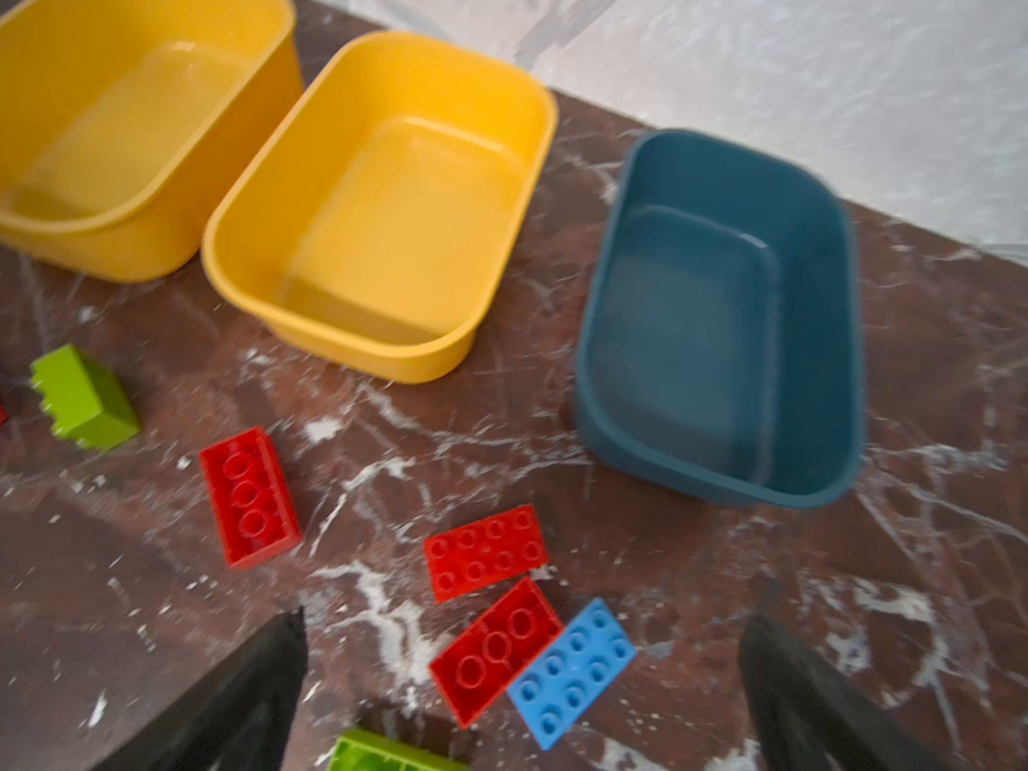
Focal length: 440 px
Q1. Counting objects from the left edge of the photo, would the blue brick at [588, 654] be counted before the green brick at [85, 403]?
[a] yes [b] no
A1. [b]

Q2. Scanning this photo from top to bottom, which do you reach first, the blue brick at [588, 654] or the green brick at [85, 403]?
[a] the green brick [b] the blue brick
A2. [a]

Q3. If the arm carries something sideways from the blue brick at [588, 654] to the green brick at [85, 403], which direction does it move across the picture, left or right?
[a] left [b] right
A3. [a]

